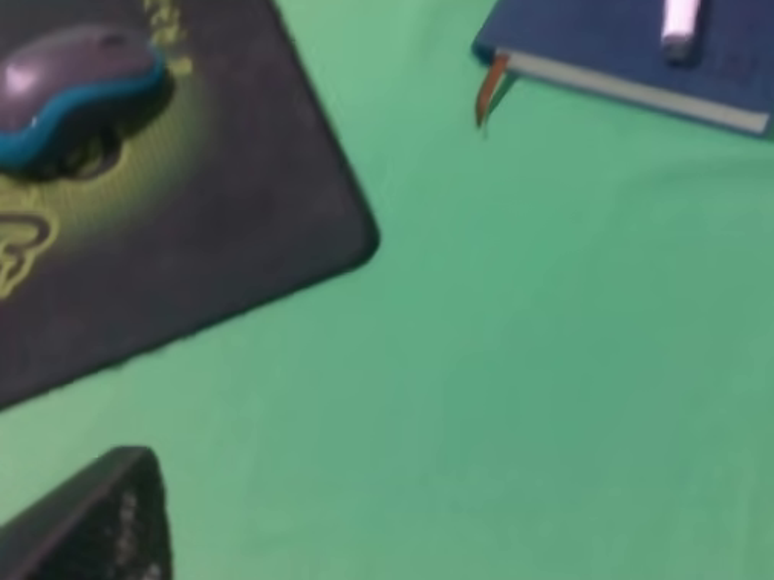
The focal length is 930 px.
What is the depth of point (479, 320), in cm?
41.1
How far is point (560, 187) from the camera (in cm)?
45.0
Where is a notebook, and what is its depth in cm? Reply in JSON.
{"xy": [575, 22], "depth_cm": 49.0}
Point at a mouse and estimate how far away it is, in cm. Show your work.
Location: (72, 83)
Edges: (43, 35), (93, 135)
Size in pixels = √((93 - 43)² + (135 - 35)²) = 112 px
Physical size ≈ 5.5 cm
Distance from the camera = focal length · physical size / size in pixels = 930 · 5.5 / 112 = 45.7 cm
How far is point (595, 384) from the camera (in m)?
0.390
